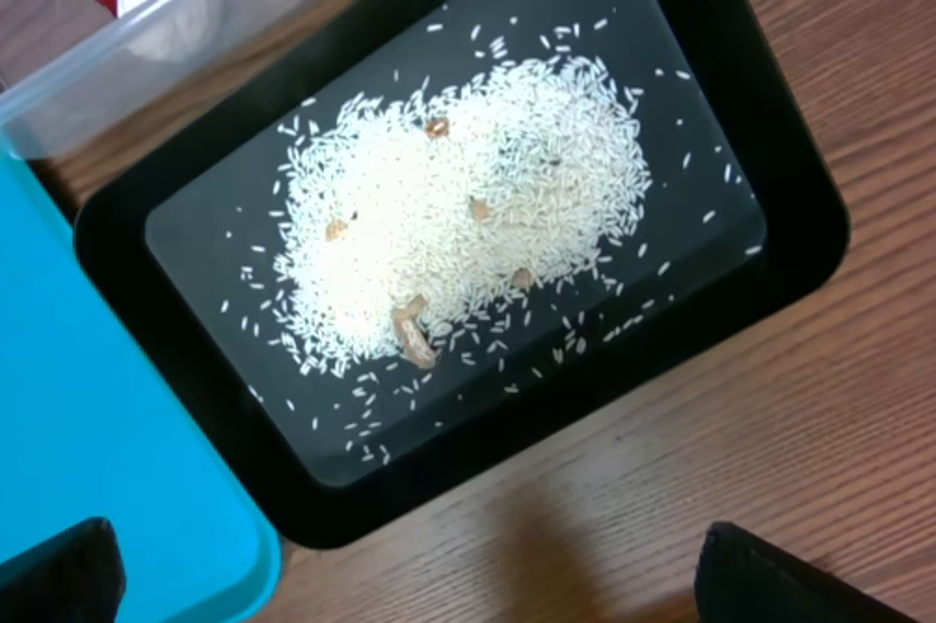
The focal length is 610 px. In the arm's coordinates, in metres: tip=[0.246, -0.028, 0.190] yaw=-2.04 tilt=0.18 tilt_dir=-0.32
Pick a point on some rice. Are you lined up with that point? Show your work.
Rice: at (536, 155)
Going straight down, the gripper lands at: (419, 302)
Error right in the picture ≈ 0.052 m
Error up in the picture ≈ 0.066 m
Picture right, in the arm's axes = (cos(yaw), sin(yaw)) = (cos(-2.04), sin(-2.04)) = (-0.452, -0.892)
Picture up, in the arm's axes = (-sin(yaw), cos(yaw)) = (0.892, -0.452)
Move = error right × picture right + error up × picture up = 0.052 × (-0.452, -0.892) + 0.066 × (0.892, -0.452) = (0.035, -0.076) m
New position = tip + move = (0.246, -0.028) + (0.035, -0.076) = (0.281, -0.104) m
Length of the move = √(0.035² + (-0.076)²) = 0.084 m
Lined up (within 0.02 m)? 0.084 ≥ 0.02, so no
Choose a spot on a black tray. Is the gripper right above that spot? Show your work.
Black tray: at (160, 263)
Going straight down, the gripper lands at: (419, 302)
Error right in the picture ≈ -0.125 m
Error up in the picture ≈ 0.016 m
Picture right, in the arm's axes = (cos(yaw), sin(yaw)) = (cos(-2.04), sin(-2.04)) = (-0.452, -0.892)
Picture up, in the arm's axes = (-sin(yaw), cos(yaw)) = (0.892, -0.452)
Move = error right × picture right + error up × picture up = -0.125 × (-0.452, -0.892) + 0.016 × (0.892, -0.452) = (0.071, 0.104) m
New position = tip + move = (0.246, -0.028) + (0.071, 0.104) = (0.317, 0.076) m
Length of the move = √(0.071² + 0.104²) = 0.126 m
Lined up (within 0.02 m)? 0.126 ≥ 0.02, so no
